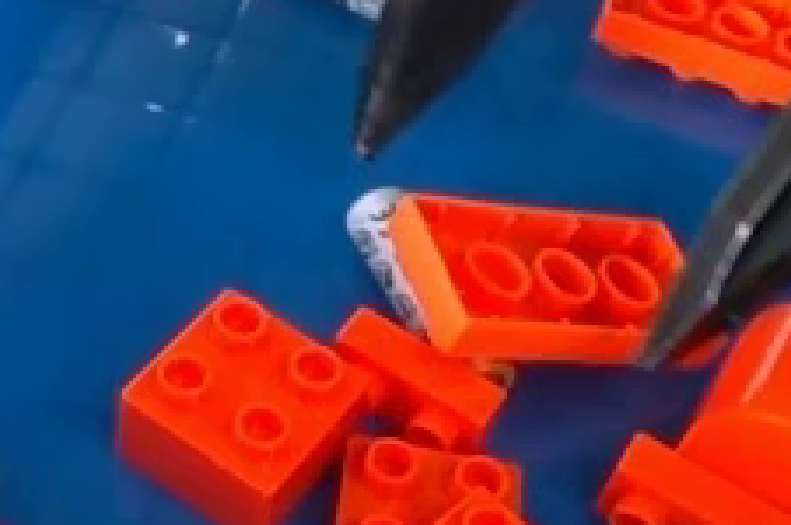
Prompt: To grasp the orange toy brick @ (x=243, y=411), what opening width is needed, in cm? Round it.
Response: 3 centimeters.

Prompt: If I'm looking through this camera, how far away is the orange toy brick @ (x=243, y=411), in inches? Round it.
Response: 9 inches.

